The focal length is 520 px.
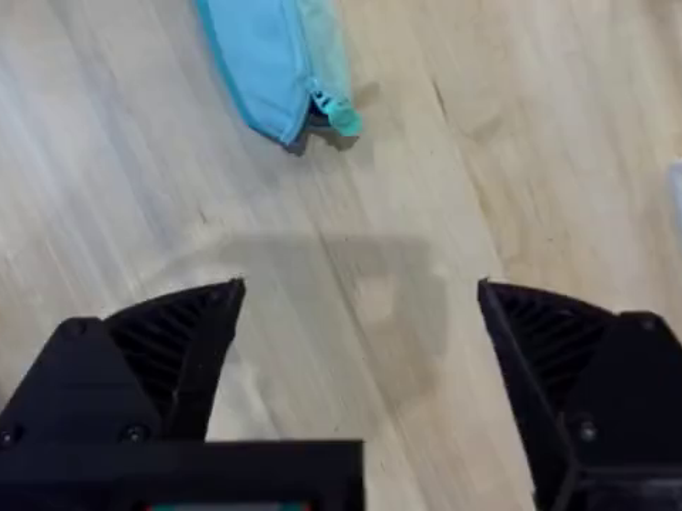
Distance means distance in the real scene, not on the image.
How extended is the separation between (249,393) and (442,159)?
247 millimetres

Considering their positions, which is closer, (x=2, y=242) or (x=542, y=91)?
(x=2, y=242)

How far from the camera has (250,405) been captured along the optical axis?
1.385 feet

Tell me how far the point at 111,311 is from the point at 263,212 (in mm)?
138

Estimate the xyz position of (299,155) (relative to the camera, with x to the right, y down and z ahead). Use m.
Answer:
(-0.033, -0.079, 0.409)

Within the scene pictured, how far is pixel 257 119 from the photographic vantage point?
37.0cm

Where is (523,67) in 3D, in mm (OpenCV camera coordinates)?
(153, -158, 429)

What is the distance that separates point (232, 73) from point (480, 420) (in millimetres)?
348

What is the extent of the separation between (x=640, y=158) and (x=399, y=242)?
0.231 meters

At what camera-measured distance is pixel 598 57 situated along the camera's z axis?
438 millimetres

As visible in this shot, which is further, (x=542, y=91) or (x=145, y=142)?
(x=542, y=91)

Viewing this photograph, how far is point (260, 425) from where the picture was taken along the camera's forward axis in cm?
42.5

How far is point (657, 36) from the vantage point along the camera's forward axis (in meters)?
0.445

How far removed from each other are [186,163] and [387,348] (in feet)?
0.712

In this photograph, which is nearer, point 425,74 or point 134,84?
point 134,84

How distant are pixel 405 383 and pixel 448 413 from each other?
0.156 ft

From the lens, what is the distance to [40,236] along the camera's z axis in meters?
0.389

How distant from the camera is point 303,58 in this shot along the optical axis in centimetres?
33.4

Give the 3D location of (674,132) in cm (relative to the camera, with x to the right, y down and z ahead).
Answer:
(29.8, -11.0, 45.5)

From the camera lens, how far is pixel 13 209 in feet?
1.260

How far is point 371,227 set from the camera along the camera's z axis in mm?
422
